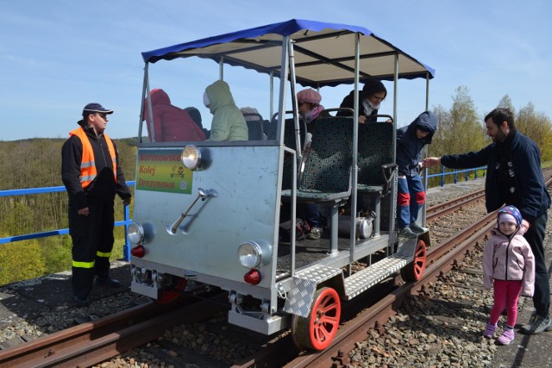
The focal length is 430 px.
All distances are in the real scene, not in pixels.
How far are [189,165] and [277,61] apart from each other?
1199 millimetres

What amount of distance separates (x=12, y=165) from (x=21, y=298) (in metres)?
24.2

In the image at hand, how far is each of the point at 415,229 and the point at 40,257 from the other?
29337 millimetres

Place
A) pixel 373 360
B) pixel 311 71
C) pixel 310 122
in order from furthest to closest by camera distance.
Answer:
pixel 311 71 → pixel 310 122 → pixel 373 360

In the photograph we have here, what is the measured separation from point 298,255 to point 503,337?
202 centimetres

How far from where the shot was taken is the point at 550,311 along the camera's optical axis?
4.63 meters

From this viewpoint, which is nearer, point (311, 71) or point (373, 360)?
point (373, 360)

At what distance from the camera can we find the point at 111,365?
133 inches

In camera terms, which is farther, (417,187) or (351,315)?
(417,187)

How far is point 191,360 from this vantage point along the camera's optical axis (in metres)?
3.52

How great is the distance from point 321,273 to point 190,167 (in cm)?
138

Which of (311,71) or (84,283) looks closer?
(84,283)

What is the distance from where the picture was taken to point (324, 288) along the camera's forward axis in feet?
11.3

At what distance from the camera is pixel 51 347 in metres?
3.40

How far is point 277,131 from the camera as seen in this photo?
10.3ft

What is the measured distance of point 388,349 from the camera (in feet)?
12.4

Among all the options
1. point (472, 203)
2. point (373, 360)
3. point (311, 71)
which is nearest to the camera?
point (373, 360)

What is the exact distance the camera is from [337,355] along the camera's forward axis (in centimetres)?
354

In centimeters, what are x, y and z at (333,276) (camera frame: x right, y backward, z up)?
(47, -351, -76)

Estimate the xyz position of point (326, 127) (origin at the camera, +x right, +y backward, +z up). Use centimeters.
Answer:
(59, -496, 65)

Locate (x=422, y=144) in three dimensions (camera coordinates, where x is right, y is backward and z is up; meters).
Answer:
(1.79, -5.21, 0.49)

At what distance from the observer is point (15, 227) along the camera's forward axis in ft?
79.6

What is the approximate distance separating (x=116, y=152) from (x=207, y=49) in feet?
6.55
